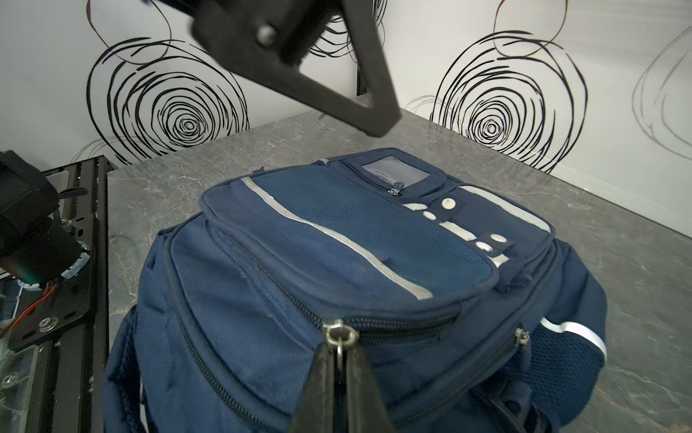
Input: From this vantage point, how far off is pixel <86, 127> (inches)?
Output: 19.8
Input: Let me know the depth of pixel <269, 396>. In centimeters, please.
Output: 9.2
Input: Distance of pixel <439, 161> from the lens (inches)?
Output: 19.8
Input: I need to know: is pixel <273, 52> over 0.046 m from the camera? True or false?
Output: True
